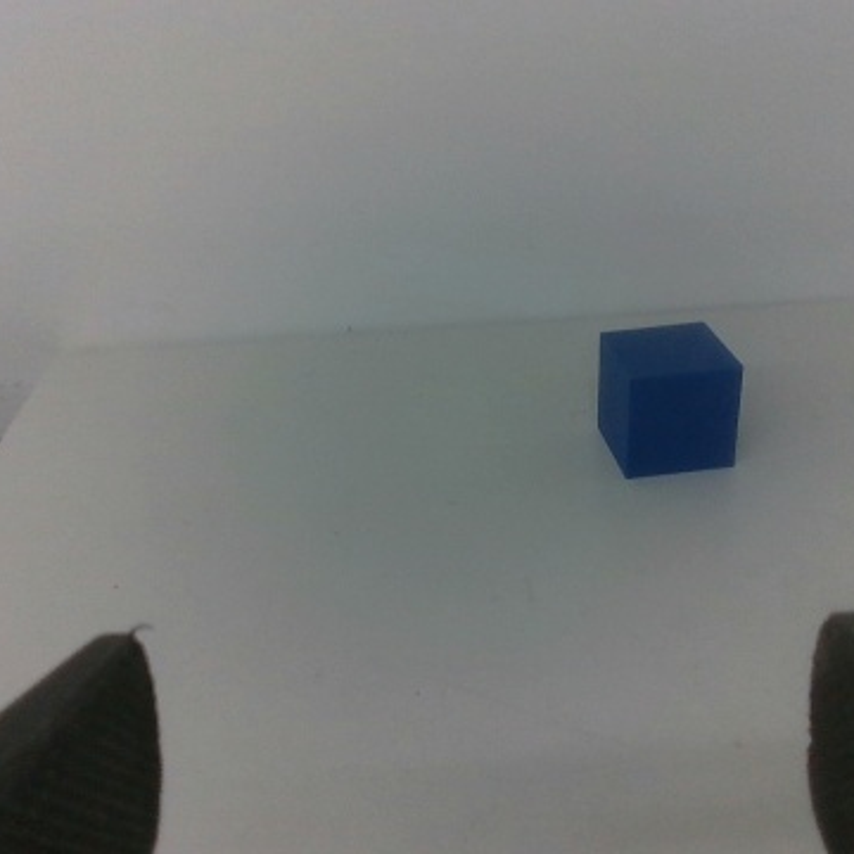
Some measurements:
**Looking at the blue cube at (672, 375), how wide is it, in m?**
Approximately 0.064 m

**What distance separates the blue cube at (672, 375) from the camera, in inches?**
Approximately 17.7 in

